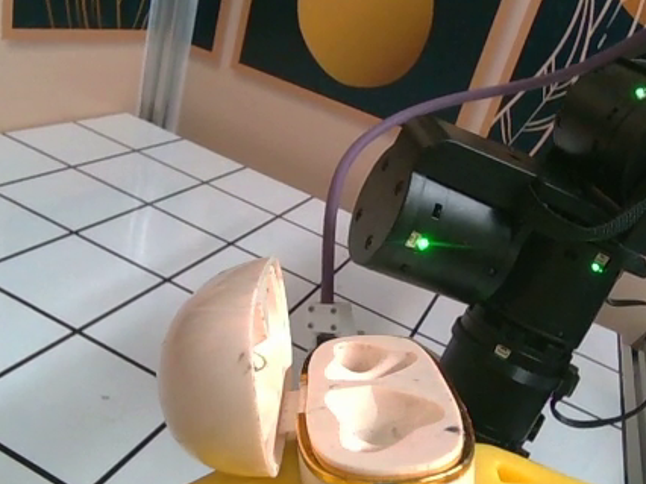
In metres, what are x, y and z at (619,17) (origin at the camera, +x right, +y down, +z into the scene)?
(0.321, -0.244, 0.631)

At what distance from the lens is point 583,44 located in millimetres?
653

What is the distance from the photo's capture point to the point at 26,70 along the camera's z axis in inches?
26.90

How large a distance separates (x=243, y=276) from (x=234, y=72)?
0.80 meters

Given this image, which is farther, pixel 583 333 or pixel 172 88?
pixel 172 88

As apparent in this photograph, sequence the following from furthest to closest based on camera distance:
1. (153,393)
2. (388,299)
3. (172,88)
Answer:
(172,88), (388,299), (153,393)

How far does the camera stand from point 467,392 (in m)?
0.28

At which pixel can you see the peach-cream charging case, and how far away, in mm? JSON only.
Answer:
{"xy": [387, 477], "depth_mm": 64}

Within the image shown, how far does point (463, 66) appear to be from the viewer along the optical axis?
713 millimetres

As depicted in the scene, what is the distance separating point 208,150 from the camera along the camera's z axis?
810 millimetres

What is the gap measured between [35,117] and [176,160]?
0.16 m

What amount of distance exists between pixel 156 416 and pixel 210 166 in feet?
1.44

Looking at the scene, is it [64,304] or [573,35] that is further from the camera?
[573,35]

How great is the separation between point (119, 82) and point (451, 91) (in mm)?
437

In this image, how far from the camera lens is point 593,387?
54.2cm

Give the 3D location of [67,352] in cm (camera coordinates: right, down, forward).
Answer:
(-17.0, 7.4, 41.0)

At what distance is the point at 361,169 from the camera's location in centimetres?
80.2

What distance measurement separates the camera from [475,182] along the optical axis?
243 mm
